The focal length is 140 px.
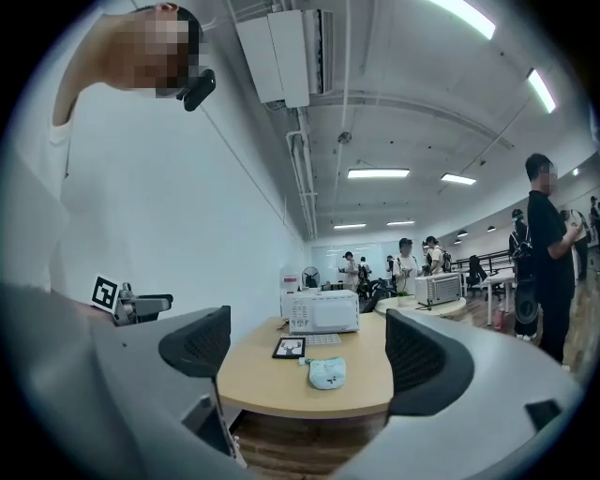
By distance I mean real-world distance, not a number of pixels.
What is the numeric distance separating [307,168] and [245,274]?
181.2cm

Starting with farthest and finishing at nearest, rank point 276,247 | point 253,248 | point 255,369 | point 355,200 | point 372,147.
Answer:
point 355,200 > point 372,147 > point 276,247 > point 253,248 > point 255,369

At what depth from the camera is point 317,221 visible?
6072mm

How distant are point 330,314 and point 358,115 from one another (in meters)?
2.974

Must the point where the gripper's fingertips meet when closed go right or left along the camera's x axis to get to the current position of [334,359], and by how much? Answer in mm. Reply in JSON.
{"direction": "right", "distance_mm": 144}

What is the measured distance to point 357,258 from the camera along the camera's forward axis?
5543 mm

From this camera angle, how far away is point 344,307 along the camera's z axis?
2.687ft

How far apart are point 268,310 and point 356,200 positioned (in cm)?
483.5

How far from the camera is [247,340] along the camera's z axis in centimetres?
74.0

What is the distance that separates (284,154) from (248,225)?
202.7cm

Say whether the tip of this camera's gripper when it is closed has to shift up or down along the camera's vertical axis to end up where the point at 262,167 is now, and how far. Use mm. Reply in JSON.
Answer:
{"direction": "up", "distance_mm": 1061}

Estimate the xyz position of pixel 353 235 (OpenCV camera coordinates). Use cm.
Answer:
(214.6, -24.4, 572.2)

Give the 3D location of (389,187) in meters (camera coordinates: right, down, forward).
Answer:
(2.878, -1.781, 4.099)

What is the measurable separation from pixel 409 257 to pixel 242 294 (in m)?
2.214

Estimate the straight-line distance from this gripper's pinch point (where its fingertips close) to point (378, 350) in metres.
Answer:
0.756

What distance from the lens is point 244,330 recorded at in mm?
1008

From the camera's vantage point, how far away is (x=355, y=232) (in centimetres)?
573.5

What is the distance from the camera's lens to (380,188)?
419.9cm

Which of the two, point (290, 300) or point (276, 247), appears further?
point (276, 247)

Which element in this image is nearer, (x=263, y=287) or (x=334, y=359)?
(x=334, y=359)

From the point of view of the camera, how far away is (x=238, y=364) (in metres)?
0.482

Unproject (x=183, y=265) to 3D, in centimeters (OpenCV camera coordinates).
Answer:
(-58.5, 11.9, 56.9)

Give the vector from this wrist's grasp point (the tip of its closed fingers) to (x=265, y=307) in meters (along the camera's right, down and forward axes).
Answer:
(-0.419, 0.716, 1.417)

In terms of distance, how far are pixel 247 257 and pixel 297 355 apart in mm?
932

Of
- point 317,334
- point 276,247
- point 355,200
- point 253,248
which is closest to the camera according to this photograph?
point 317,334

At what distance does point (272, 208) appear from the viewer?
2105mm

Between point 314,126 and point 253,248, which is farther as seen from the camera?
point 314,126
